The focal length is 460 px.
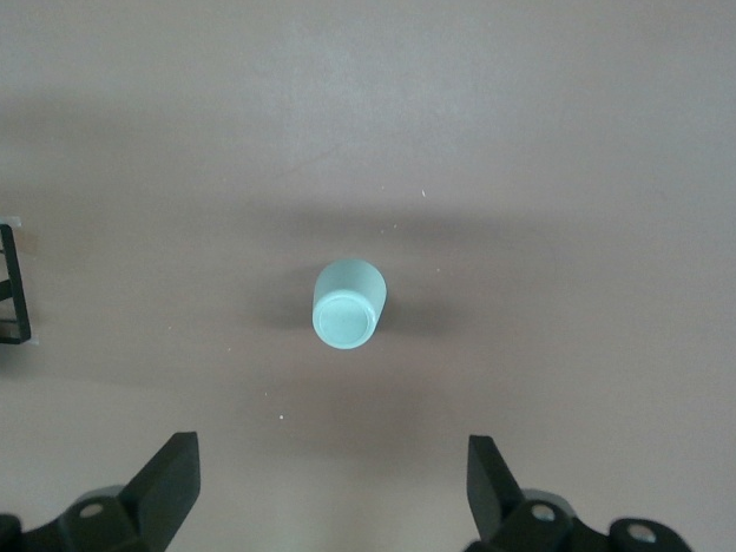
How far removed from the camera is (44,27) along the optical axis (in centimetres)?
42.1

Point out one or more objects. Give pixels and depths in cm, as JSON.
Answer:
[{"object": "cup", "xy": [348, 304], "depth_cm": 39.6}]

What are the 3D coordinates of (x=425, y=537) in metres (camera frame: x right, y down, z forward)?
(0.072, 0.330, 0.570)

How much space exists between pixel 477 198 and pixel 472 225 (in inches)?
1.07

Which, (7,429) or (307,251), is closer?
(307,251)

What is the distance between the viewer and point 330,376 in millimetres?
511

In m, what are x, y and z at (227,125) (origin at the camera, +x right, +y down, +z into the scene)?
(-0.136, -0.145, 0.440)

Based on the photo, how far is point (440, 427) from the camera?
52.4cm

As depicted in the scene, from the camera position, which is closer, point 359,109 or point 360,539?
point 359,109

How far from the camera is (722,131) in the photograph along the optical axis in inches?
16.85

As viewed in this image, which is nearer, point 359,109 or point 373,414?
point 359,109

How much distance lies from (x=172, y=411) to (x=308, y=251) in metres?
0.254

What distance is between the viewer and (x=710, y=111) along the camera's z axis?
42.3 cm

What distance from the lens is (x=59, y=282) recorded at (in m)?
0.489

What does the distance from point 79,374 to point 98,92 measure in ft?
1.018

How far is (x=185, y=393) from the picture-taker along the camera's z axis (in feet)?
1.715

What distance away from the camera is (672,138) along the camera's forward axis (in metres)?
0.431

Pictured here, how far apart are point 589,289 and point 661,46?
0.233m
